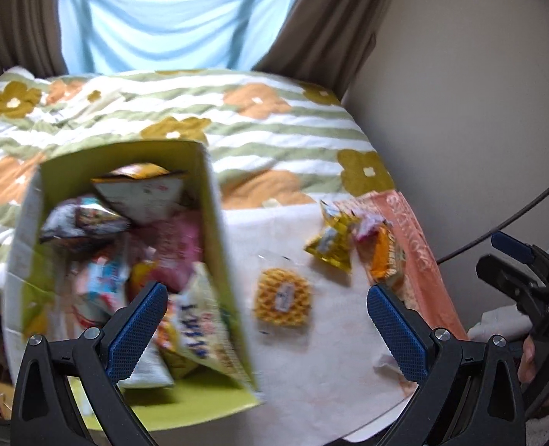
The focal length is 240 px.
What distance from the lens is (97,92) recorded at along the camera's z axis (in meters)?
0.637

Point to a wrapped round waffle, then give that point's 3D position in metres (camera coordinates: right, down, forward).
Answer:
(282, 302), at (0.012, 0.107, 0.310)

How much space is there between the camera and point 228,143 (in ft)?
2.306

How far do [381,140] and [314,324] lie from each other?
106.1cm

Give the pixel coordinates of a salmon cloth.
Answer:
[419, 250]

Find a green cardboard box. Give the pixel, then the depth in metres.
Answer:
[219, 227], 0.231 metres

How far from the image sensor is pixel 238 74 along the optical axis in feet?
3.107

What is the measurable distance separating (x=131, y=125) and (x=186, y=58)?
72.6 cm

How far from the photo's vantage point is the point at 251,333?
284 millimetres

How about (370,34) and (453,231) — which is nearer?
(453,231)

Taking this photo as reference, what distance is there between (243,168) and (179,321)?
0.512 meters

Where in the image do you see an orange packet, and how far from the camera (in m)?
[383,256], 0.356 m

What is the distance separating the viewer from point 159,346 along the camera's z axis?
7.76 inches

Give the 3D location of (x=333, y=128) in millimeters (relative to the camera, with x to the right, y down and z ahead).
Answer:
(255, -404, 944)

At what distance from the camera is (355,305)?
1.174 feet

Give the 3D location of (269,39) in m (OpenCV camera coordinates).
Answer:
(-0.022, -1.077, 1.094)

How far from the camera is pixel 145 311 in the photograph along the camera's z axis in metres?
0.082

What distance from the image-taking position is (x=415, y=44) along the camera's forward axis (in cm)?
72.8

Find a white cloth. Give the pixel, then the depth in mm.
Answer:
(307,366), 277 mm

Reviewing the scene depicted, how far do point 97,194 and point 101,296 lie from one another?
0.409 ft

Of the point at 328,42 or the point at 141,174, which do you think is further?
the point at 328,42

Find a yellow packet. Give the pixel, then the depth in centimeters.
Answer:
(332, 246), 36.8 centimeters

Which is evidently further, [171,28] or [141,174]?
[171,28]
